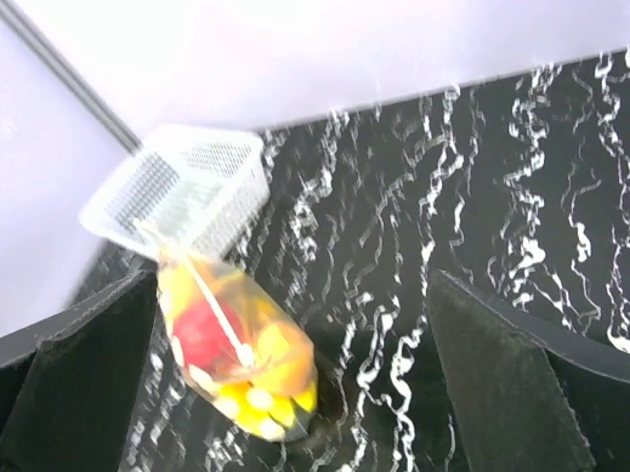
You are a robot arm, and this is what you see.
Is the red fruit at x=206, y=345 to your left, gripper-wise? yes
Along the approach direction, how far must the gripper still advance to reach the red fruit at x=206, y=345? 139 mm
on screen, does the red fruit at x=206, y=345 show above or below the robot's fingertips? below
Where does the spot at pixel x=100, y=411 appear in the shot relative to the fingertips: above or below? below
